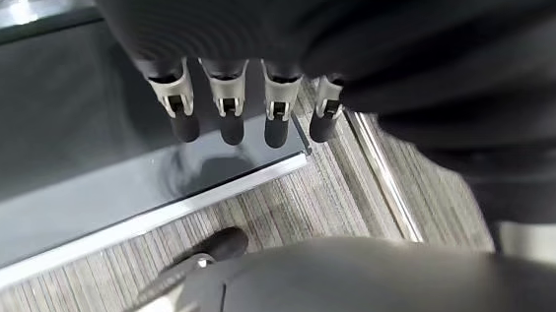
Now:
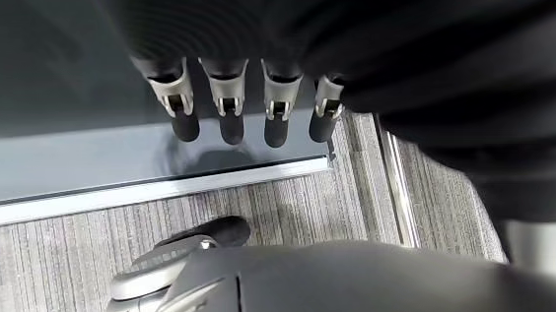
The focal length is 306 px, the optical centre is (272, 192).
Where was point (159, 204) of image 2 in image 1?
[154, 233]
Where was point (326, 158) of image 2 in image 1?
[304, 154]
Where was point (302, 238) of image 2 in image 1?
[300, 234]
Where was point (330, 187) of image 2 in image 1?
[316, 178]
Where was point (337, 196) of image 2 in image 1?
[325, 185]
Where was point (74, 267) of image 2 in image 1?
[84, 310]
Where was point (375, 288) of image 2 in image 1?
[313, 285]
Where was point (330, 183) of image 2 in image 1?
[316, 175]
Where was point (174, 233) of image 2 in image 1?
[175, 257]
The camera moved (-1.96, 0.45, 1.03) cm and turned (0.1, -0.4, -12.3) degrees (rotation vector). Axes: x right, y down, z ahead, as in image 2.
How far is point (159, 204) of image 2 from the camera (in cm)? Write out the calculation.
Match in image 1: (154, 233)
Lens distortion: small
Corrected for the turn = (154, 233) rotated by (-0.1, 0.4, 12.3) degrees = (150, 208)
Parallax in x = 150 - 159 = -9 px, too small to triangulate
Estimated depth ≈ 57.6 cm
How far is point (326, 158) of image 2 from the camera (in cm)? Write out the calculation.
Match in image 1: (304, 154)
Lens distortion: small
Corrected for the turn = (304, 154) rotated by (-0.1, 0.4, 12.3) degrees = (313, 162)
Parallax in x = 313 - 326 = -13 px
Pixels from centre = 313 - 272 = 41 px
Depth = (focal length × move right - pixels from centre × move ahead) / parallax = (306 × (-1.96) - 41 × 1.03) / (-13) = (-599.76 - 42.23) / (-13) = -641.99 / (-13) = 49.4 cm
